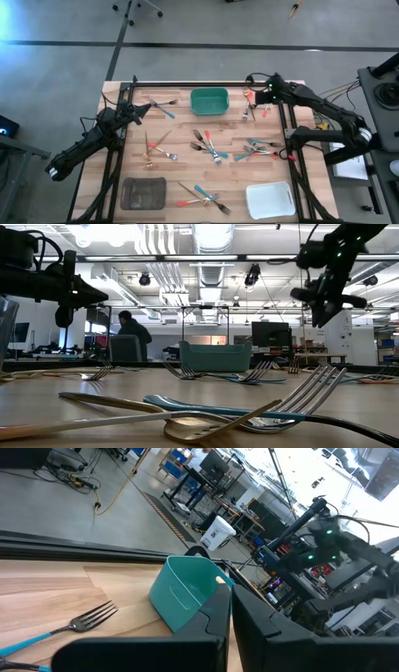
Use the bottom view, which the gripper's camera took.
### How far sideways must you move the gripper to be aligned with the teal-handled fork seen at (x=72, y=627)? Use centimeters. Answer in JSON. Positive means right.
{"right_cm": -16.8}

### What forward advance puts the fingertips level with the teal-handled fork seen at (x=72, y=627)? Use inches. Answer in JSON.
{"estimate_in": 3.9}

